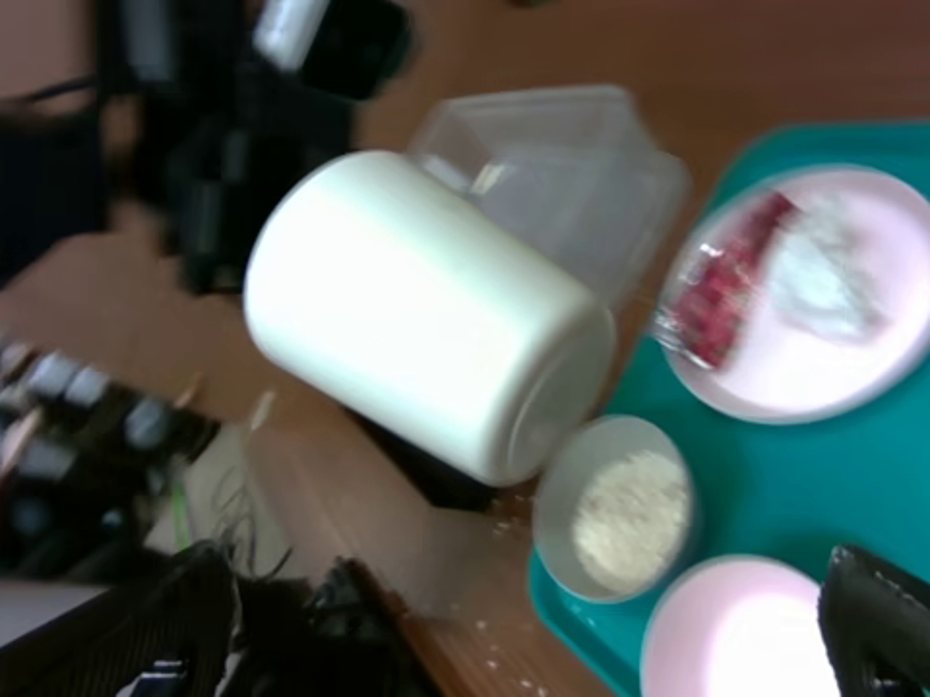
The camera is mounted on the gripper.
Does the distance from the fingertips to the plate at (795, 378), in a straight line, come to more than 20 cm? (Y/N) -> Y
How far should the teal tray at (907, 477) move left/right, up/down and forward/back, in the camera's frame, to reach where the plate at (795, 378) is? -> 3.4 cm left, then 5.0 cm up, then 6.3 cm forward
